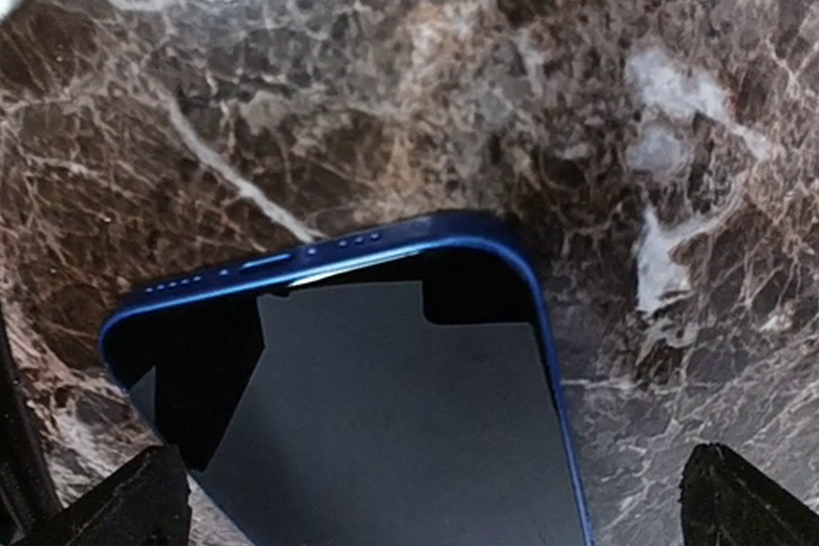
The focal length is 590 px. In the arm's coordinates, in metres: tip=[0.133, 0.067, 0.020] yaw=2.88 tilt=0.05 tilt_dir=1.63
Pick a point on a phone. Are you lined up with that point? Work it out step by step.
Phone: pixel (355, 389)
Spot straight below the gripper: (434, 451)
Gap right in the image ≈ -0.013 m
Gap up in the image ≈ 0.018 m
Image right, in the arm's axes = (cos(yaw), sin(yaw)) = (cos(2.88), sin(2.88)) = (-0.966, 0.259)
Image up, in the arm's axes = (-sin(yaw), cos(yaw)) = (-0.259, -0.966)
Move = gap right · image right + gap up · image up = -0.013 · (-0.966, 0.259) + 0.018 · (-0.259, -0.966) = (0.008, -0.021) m
New position = tip + move = (0.133, 0.067) + (0.008, -0.021) = (0.141, 0.046) m
Distance to move = √(0.008² + (-0.021)²) = 0.022 m
Lined up (within 0.02 m)? 0.022 ≥ 0.02, so no
